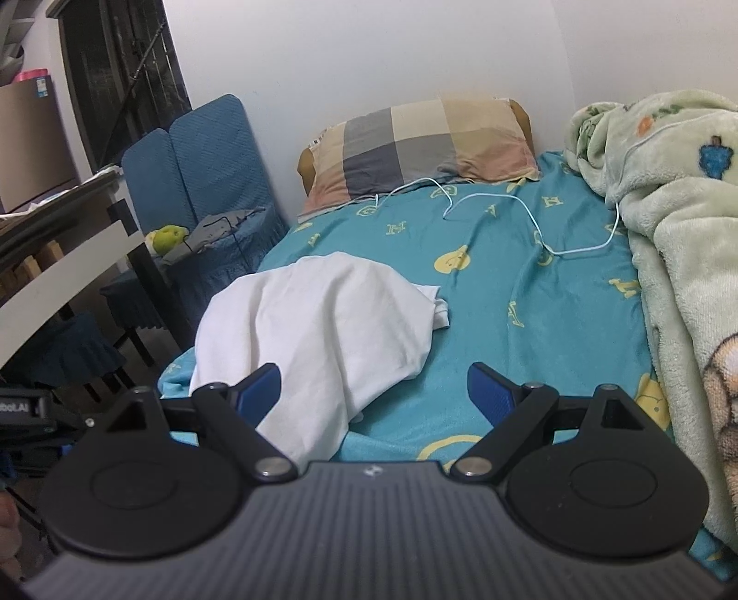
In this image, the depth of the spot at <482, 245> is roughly 559 millimeters.
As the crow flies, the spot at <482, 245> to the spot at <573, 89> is 1055 millimeters.
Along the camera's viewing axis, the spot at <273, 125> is 1252 millimeters out.
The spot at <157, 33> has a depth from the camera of 1044 millimeters.
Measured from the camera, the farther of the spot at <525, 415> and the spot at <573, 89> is the spot at <573, 89>.
